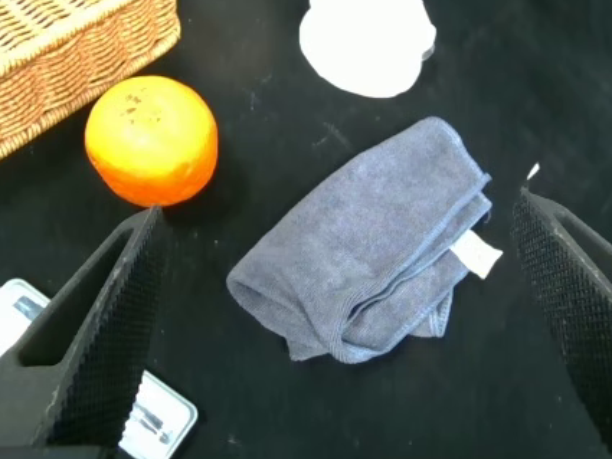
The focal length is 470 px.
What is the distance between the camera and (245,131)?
0.32m

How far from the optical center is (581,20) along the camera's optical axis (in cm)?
46.4

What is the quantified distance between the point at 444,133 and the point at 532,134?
103 millimetres

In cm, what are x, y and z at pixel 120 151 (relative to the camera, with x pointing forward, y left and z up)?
(23.3, 9.3, 3.9)

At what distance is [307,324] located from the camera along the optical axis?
253 millimetres

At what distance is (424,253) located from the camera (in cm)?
29.5

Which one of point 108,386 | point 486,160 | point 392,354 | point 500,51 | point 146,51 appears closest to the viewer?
point 108,386

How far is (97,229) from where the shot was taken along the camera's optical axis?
275mm

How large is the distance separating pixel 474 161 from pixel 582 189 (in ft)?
0.38

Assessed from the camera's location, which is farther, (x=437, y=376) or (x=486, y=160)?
(x=486, y=160)

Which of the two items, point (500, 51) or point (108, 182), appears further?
point (500, 51)

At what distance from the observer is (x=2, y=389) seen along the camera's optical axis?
0.223ft

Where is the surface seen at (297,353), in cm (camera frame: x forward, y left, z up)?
(26.7, 0.5, -7.1)

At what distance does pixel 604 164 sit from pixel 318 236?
0.28 metres

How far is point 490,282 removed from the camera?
32.4 centimetres

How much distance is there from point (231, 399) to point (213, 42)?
0.811 ft

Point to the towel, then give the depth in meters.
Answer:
(369, 246), 0.288 meters

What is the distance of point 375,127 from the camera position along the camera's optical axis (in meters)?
0.35
